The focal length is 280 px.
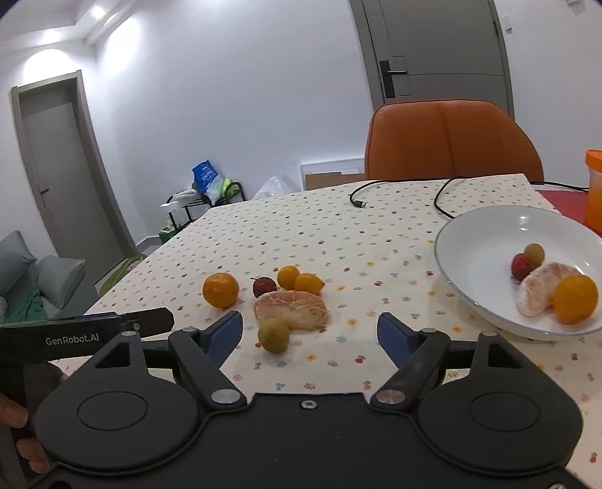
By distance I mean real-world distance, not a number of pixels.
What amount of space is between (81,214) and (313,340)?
8.894 ft

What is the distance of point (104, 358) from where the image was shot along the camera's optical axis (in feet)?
0.215

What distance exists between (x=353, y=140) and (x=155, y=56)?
1.706m

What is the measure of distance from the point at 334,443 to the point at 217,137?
2072 mm

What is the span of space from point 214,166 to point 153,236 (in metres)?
1.152

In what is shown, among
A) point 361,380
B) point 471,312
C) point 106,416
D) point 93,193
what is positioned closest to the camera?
point 106,416

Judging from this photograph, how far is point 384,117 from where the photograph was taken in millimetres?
571

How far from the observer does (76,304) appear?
1126 millimetres

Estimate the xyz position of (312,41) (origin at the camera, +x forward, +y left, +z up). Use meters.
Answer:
(1.343, -0.020, 1.240)

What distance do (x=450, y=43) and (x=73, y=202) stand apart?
3.088 metres

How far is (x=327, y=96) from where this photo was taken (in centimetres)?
151.0

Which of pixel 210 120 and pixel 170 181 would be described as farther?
pixel 170 181

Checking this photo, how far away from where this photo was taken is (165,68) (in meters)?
1.614

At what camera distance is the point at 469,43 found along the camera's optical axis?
42.35 inches

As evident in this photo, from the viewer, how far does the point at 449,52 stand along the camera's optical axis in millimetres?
1149

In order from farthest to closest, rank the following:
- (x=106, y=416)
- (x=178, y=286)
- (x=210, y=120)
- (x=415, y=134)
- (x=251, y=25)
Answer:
(x=210, y=120) > (x=251, y=25) > (x=415, y=134) > (x=178, y=286) > (x=106, y=416)

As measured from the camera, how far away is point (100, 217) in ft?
6.983

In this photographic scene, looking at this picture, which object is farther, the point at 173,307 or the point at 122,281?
the point at 122,281

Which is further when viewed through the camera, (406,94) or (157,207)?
(157,207)

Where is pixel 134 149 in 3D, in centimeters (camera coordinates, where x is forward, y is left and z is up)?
(206.1, 156.8, 89.2)

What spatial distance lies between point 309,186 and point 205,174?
73.7 cm

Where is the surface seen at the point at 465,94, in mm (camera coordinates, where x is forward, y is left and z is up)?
(1250, -892, 888)

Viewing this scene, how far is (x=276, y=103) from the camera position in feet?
5.260
